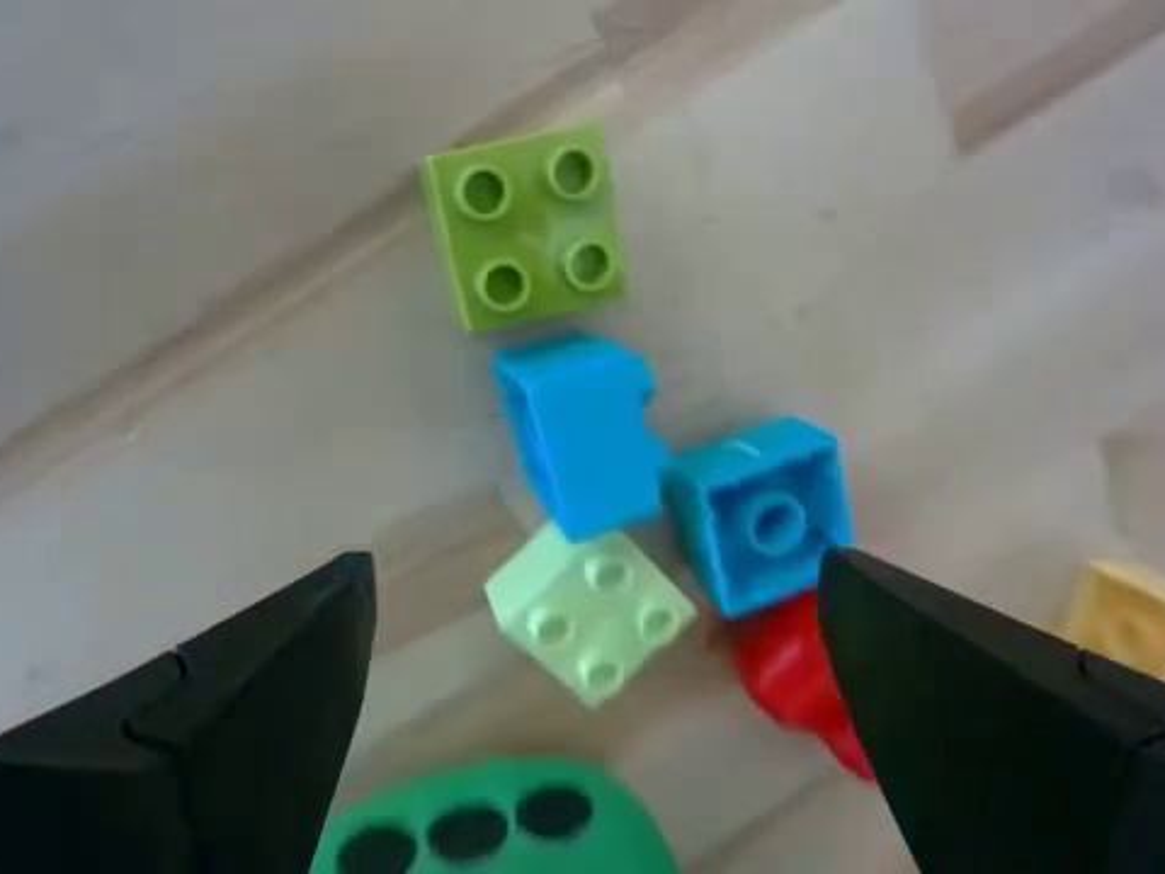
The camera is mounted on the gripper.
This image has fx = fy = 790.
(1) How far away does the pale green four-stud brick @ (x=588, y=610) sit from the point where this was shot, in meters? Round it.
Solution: 0.16 m
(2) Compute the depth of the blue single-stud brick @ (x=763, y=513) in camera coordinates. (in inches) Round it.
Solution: 7 in
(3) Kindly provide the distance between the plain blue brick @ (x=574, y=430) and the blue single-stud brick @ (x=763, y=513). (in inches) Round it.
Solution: 2 in
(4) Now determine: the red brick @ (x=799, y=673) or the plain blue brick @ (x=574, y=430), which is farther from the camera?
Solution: the red brick
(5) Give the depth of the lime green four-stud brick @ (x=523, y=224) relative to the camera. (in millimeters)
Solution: 139 mm
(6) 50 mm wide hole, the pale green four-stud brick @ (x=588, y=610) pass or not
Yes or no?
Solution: yes
